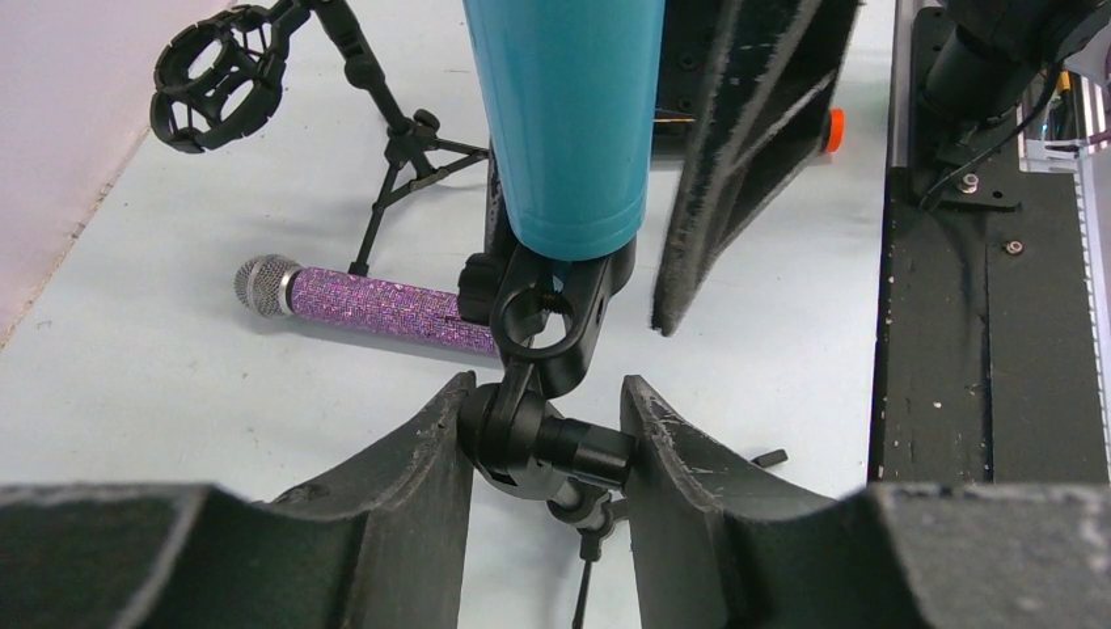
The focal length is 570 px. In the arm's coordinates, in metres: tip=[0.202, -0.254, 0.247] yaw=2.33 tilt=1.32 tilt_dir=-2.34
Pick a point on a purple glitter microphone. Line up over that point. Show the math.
Purple glitter microphone: at (387, 308)
Where the gripper would land: (553, 387)
Offset right in the picture ~ -0.160 m
Offset up in the picture ~ 0.135 m
Picture right, in the arm's axes = (cos(yaw), sin(yaw)) = (cos(2.33), sin(2.33)) = (-0.688, 0.725)
Picture up, in the arm's axes = (-sin(yaw), cos(yaw)) = (-0.725, -0.688)
Move = offset right * picture right + offset up * picture up = -0.160 * (-0.688, 0.725) + 0.135 * (-0.725, -0.688) = (0.012, -0.209) m
Goal = tip + move = (0.202, -0.254) + (0.012, -0.209) = (0.214, -0.463) m
Distance to move = sqrt(0.012**2 + (-0.209)**2) = 0.209 m
Lined up already (within 0.02 m)? 0.209 >= 0.02, so no
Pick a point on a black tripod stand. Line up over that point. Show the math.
Black tripod stand: at (248, 32)
Where the gripper would land: (553, 387)
Offset right in the picture ~ -0.205 m
Offset up in the picture ~ 0.265 m
Picture right, in the arm's axes = (cos(yaw), sin(yaw)) = (cos(2.33), sin(2.33)) = (-0.688, 0.725)
Picture up, in the arm's axes = (-sin(yaw), cos(yaw)) = (-0.725, -0.688)
Move = offset right * picture right + offset up * picture up = -0.205 * (-0.688, 0.725) + 0.265 * (-0.725, -0.688) = (-0.051, -0.331) m
Goal = tip + move = (0.202, -0.254) + (-0.051, -0.331) = (0.151, -0.585) m
Distance to move = sqrt((-0.051)**2 + (-0.331)**2) = 0.335 m
Lined up already (within 0.02 m)? 0.335 >= 0.02, so no
